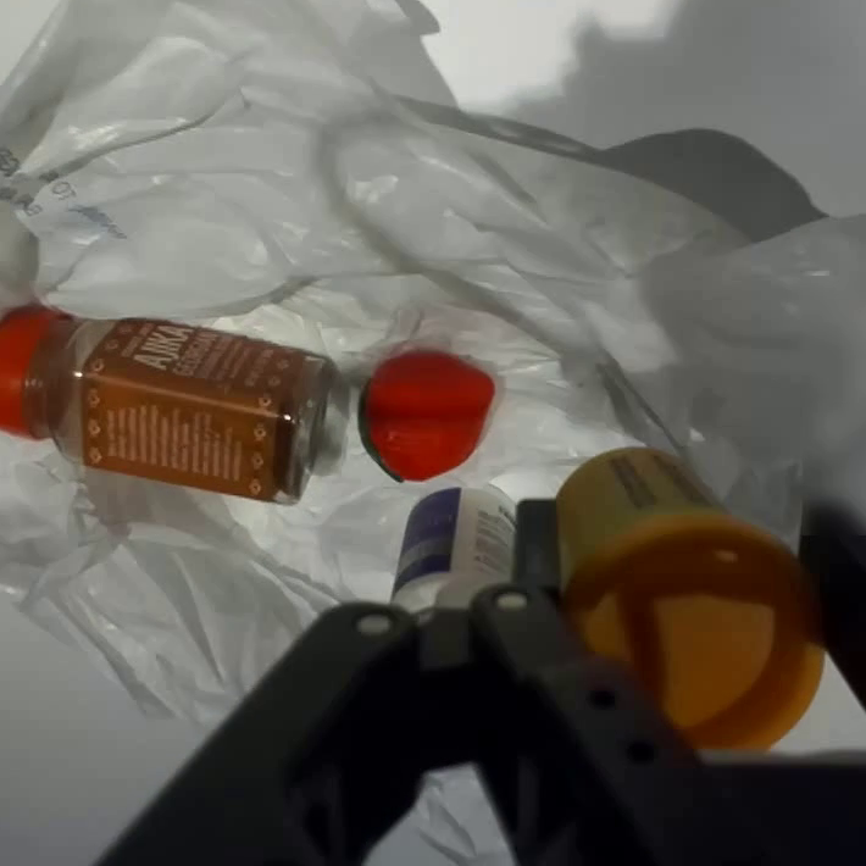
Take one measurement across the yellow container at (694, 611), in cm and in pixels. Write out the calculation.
Real size: about 6.1 cm
Edges: (565, 484), (807, 710)
Size in the image = sqrt((807 - 565)^2 + (710 - 484)^2) = 331 px
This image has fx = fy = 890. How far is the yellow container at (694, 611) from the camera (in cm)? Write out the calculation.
Depth = focal length * real size / size in the image = 890 * 6.1 / 331 = 16.4 cm
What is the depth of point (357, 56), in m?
0.27
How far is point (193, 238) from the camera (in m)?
0.28
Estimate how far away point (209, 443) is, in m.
0.30
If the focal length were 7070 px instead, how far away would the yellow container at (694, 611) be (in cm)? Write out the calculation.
Depth = focal length * real size / size in the image = 7070 * 6.1 / 331 = 130.3 cm
